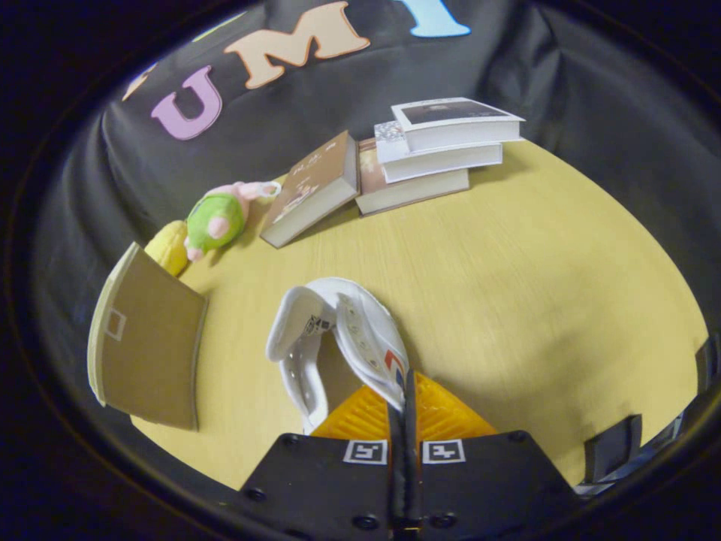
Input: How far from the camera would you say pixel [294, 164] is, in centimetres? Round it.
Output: 69cm.
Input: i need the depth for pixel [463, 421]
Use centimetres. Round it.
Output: 8cm.
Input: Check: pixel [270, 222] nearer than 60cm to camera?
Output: Yes.
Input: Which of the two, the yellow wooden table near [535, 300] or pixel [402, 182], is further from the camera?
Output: Pixel [402, 182].
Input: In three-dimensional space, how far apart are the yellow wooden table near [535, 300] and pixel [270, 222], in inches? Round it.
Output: 15in.
